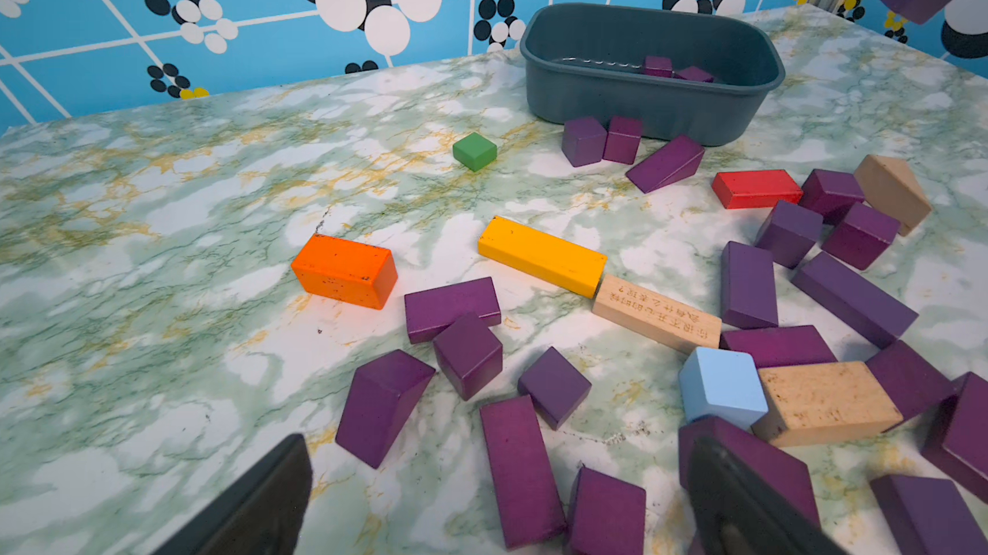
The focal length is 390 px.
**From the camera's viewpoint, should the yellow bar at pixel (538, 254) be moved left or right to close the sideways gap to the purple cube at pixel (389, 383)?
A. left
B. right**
A

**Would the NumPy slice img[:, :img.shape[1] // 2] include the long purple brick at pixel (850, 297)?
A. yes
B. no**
B

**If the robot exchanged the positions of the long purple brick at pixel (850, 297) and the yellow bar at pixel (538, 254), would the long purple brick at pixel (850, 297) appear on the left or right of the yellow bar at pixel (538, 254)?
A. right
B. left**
B

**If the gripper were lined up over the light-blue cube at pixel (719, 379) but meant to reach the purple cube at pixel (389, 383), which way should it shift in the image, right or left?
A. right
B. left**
B

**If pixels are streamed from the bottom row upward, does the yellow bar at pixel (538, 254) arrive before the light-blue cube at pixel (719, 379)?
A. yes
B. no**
B

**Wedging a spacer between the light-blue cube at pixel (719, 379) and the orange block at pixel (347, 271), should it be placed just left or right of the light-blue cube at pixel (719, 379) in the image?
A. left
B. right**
A

